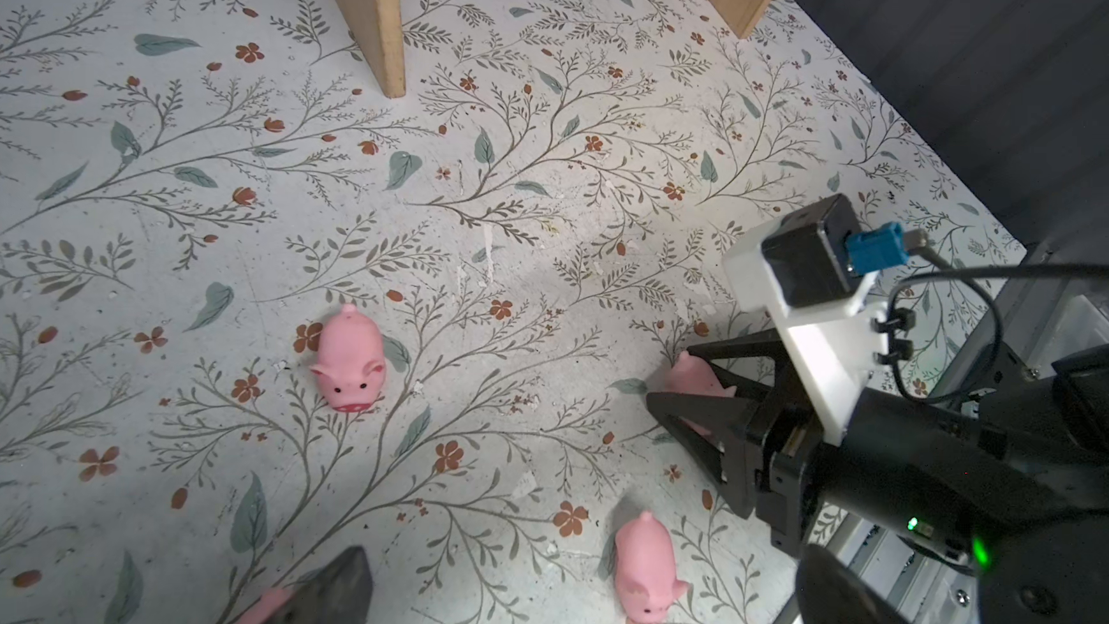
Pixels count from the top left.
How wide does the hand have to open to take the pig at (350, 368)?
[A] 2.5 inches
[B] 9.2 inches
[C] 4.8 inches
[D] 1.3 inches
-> D
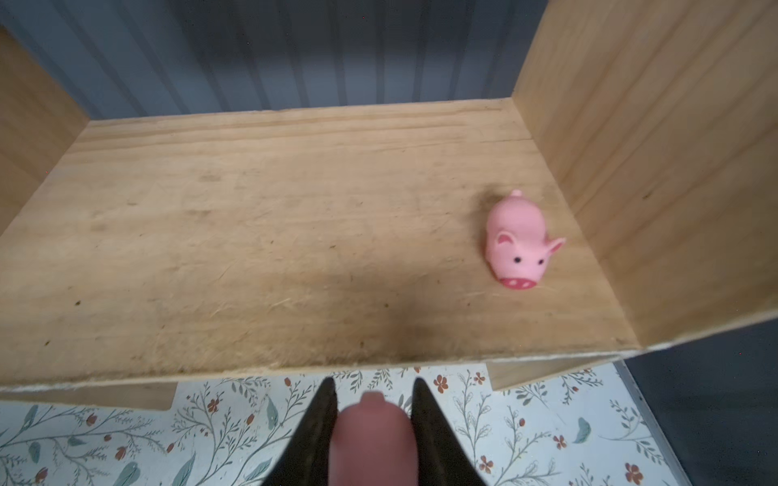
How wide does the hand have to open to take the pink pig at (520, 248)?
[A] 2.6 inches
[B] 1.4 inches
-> B
